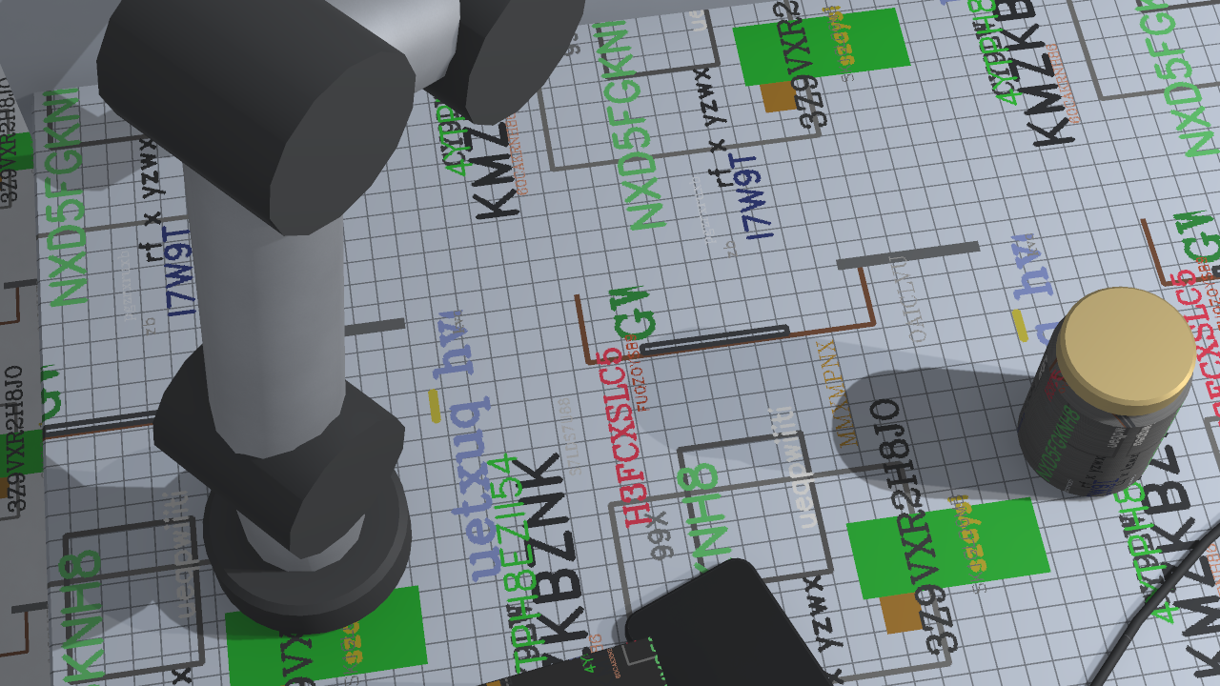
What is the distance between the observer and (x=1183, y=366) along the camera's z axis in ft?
3.36

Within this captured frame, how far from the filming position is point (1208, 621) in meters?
1.08

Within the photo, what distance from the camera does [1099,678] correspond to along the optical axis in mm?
1058

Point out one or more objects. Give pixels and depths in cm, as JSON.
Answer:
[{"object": "jar", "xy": [1107, 391], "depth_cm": 101.8}]

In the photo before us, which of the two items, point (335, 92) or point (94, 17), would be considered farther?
point (94, 17)

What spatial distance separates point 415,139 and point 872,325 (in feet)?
0.95

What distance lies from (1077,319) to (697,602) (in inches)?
9.48

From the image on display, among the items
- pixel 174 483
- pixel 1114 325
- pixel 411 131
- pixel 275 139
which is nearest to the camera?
pixel 275 139

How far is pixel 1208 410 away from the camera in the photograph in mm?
1137

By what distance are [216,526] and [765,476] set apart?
29.1 cm

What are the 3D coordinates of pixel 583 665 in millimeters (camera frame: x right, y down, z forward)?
(-12, 153, 988)

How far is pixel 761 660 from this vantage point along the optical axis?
1.06 meters

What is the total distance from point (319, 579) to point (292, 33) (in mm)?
386

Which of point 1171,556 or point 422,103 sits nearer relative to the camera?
point 1171,556

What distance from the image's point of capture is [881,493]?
1112mm

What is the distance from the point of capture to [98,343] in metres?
1.15

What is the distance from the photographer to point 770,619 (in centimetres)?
106.9

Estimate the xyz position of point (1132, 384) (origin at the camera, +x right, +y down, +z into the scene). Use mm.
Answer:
(257, 20, 1020)
